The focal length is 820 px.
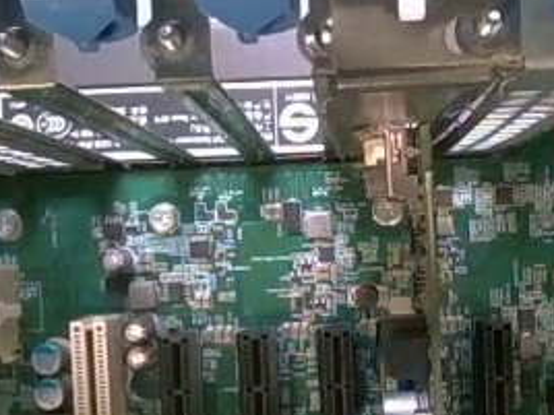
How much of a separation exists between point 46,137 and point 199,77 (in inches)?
2.37

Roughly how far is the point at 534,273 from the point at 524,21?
120mm

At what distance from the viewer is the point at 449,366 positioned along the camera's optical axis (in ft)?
0.69

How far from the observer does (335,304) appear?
0.698ft

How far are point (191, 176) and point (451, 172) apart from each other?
0.07m

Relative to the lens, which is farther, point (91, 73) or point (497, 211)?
point (497, 211)

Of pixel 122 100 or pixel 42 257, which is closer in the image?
pixel 122 100

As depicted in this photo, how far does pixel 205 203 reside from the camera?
21.6 centimetres

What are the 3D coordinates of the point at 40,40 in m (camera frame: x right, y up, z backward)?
(-0.030, 0.021, -0.108)

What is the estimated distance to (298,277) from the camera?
0.21 m

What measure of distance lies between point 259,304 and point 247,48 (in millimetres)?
117

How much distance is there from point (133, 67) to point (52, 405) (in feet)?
0.42

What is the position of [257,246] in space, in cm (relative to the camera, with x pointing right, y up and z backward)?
(-0.5, -1.1, -21.5)

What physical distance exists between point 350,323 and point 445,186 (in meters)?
0.04

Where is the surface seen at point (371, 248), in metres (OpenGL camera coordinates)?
(0.025, -0.011, -0.213)

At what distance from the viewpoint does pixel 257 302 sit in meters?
0.21

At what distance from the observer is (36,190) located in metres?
0.22

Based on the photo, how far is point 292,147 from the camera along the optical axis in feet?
0.64

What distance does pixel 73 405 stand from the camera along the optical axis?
8.38 inches

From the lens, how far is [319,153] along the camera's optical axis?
20.7 cm
